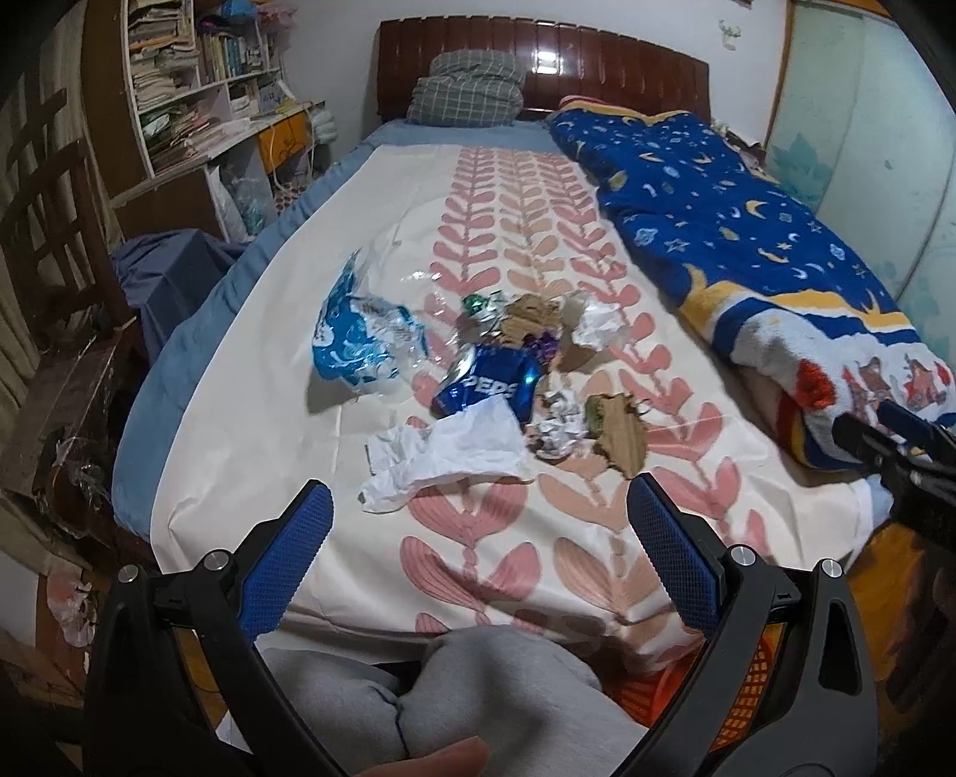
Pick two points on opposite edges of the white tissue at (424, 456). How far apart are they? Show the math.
Real size ≈ 14.2 cm
Opposite edges: (371, 468), (523, 435)
Size in the image = √((523 − 371)² + (468 − 435)²) = 156 px
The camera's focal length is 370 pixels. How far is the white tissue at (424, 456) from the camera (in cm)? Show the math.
Depth = focal length × real size / size in the image = 370 × 14.2 / 156 = 33.7 cm
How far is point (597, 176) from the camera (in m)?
0.839
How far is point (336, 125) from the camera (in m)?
1.532
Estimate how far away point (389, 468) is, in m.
0.320
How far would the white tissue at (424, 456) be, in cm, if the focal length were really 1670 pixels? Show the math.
Depth = focal length × real size / size in the image = 1670 × 14.2 / 156 = 152.0 cm
